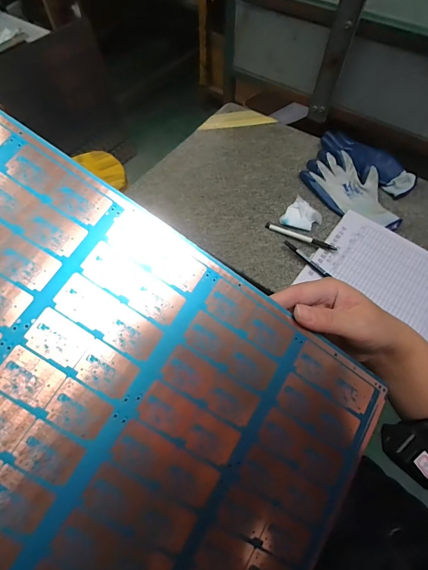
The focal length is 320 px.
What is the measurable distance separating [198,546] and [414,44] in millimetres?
749

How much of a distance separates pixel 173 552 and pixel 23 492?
0.103m

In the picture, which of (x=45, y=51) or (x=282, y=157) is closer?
(x=282, y=157)

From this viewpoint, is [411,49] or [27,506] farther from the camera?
[411,49]

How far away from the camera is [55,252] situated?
0.715 ft

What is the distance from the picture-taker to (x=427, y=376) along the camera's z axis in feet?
0.977

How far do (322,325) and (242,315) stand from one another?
6.3 centimetres

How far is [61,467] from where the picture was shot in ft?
0.658

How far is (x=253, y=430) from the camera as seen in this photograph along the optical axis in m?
0.240

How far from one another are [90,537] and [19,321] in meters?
0.141

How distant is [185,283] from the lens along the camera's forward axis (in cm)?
24.0

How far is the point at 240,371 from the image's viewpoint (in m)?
0.243

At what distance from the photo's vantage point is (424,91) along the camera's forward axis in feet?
1.882

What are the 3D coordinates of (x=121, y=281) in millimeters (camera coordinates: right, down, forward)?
(-67, -3, 228)

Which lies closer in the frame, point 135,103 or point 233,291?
point 233,291

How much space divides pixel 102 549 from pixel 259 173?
0.651 m

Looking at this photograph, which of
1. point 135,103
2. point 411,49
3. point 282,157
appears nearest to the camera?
point 411,49

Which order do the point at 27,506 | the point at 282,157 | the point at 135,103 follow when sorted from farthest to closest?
the point at 135,103
the point at 282,157
the point at 27,506

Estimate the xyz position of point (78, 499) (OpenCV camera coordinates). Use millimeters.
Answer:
(-84, 132, 200)

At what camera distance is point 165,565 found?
211 millimetres

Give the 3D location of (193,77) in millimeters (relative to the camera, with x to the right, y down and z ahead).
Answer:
(-103, -1044, 1563)

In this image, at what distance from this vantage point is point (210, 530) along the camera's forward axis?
22.4 centimetres

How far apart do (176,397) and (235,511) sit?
0.090 meters
